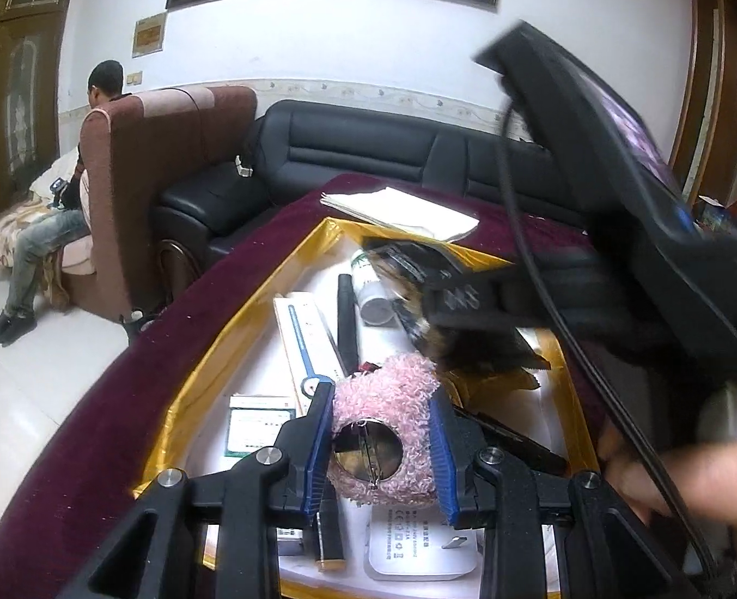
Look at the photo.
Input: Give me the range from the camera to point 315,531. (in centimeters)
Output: Close to 11.9 cm.
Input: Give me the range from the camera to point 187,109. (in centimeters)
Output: Close to 98.6 cm.
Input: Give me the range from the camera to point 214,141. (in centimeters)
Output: Close to 122.9 cm.
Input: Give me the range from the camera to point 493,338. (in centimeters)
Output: Close to 16.5 cm.
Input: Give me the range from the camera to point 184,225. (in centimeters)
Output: Close to 102.7 cm.
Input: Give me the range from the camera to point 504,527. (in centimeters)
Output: Close to 4.9 cm.
